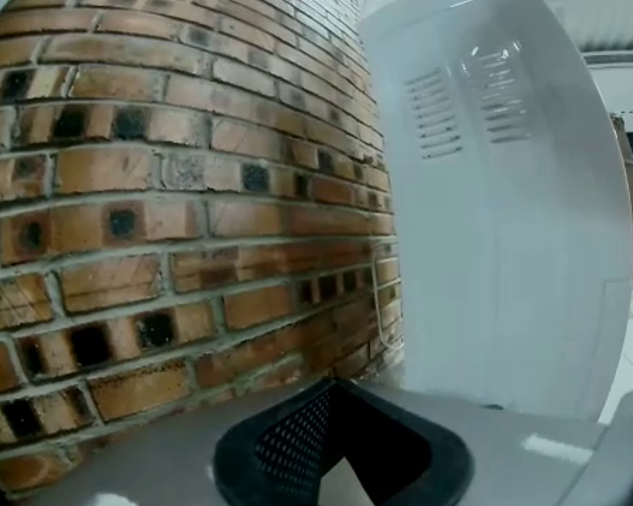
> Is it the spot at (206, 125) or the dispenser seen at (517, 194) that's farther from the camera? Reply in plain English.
Of the spot at (206, 125) and the dispenser seen at (517, 194), the one with the larger depth is the spot at (206, 125).
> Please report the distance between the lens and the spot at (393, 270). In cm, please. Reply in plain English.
The camera is separated from the spot at (393, 270) by 56.7 centimeters.
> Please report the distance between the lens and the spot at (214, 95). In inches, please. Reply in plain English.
In camera coordinates, the spot at (214, 95) has a depth of 10.2 inches.
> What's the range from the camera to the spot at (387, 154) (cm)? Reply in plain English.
The spot at (387, 154) is at a depth of 26.3 centimeters.
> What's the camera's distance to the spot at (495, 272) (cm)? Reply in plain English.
In this image, the depth of the spot at (495, 272) is roughly 18.6 centimeters.
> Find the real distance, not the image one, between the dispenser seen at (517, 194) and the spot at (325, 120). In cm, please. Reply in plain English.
As the crow flies, the dispenser seen at (517, 194) to the spot at (325, 120) is 38.1 centimeters.
